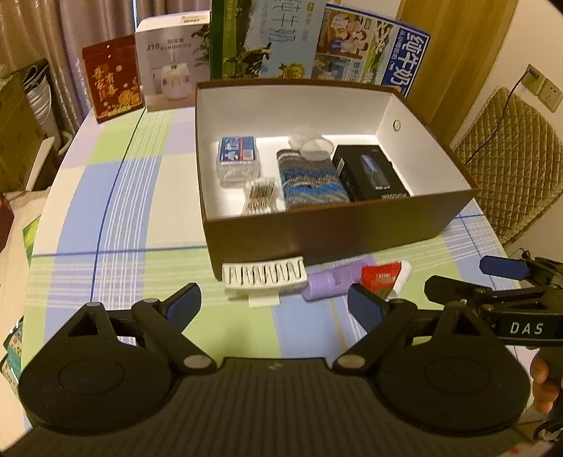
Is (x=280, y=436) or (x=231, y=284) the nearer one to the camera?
(x=280, y=436)

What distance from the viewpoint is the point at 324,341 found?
26.1cm

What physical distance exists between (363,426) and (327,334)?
0.245 meters

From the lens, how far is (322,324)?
0.273m

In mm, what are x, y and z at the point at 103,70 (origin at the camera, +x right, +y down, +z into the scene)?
(-315, -282, 346)

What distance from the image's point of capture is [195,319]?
0.853ft

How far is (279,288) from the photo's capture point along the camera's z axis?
0.264 meters

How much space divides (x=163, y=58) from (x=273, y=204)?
335mm

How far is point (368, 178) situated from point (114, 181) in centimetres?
37.8

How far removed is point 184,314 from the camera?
0.115 metres

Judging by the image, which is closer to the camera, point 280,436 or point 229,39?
point 280,436

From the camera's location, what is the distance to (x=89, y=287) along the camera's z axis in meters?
0.256

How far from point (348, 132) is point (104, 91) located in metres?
0.481

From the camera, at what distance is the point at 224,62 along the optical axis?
411 mm

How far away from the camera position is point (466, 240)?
365 mm

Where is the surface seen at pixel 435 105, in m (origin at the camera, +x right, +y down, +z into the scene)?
(0.564, -0.414, 0.727)

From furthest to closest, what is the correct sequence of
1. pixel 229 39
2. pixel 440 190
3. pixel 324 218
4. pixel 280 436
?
pixel 229 39
pixel 440 190
pixel 324 218
pixel 280 436

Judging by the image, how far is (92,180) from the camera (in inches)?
13.57

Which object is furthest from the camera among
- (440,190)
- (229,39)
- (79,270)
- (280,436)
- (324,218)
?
(229,39)

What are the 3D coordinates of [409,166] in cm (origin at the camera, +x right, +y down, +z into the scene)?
(23.1, -9.8, 40.3)

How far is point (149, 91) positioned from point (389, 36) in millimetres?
516

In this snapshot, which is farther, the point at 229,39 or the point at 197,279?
the point at 229,39

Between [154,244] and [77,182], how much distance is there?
0.199 meters
